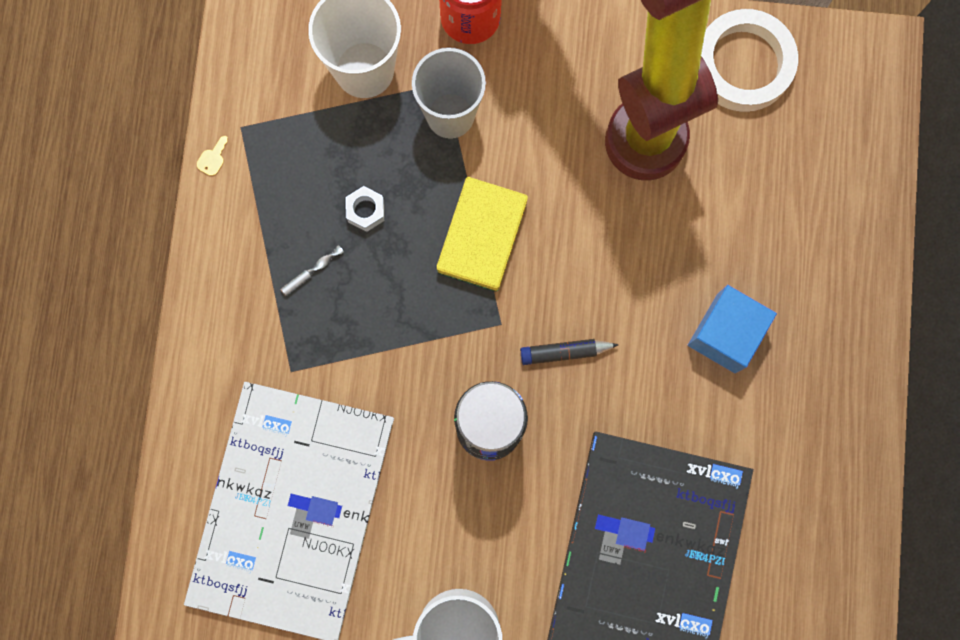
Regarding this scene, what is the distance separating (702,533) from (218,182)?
629 mm

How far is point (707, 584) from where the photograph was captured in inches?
47.84

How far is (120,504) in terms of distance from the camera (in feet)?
6.306

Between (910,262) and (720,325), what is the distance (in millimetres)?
238

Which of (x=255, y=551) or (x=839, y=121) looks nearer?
(x=255, y=551)

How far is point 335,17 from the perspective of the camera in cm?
125.3

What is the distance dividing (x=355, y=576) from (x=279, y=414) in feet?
0.602

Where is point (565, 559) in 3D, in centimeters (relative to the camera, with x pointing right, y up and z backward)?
(8.7, -24.5, -123.4)

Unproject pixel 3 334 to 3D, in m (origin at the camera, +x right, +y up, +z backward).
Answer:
(-0.775, -0.024, -1.964)

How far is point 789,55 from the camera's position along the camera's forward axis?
1.301 m

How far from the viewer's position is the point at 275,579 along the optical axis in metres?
1.222

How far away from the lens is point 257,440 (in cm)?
124.4

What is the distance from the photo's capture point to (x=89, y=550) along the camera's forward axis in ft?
6.268

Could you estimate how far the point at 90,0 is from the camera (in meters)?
2.054

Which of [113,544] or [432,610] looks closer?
[432,610]

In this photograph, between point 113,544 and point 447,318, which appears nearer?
point 447,318

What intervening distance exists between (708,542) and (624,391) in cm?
17.6
